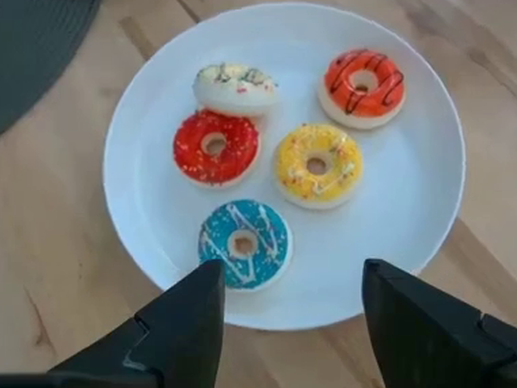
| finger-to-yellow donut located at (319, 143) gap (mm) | 145 |
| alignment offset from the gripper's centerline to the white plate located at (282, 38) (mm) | 2 to the right, 59 up |
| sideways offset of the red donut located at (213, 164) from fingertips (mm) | 37 to the left |
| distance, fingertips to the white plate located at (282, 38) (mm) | 213 |
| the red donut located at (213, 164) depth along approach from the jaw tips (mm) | 139 |
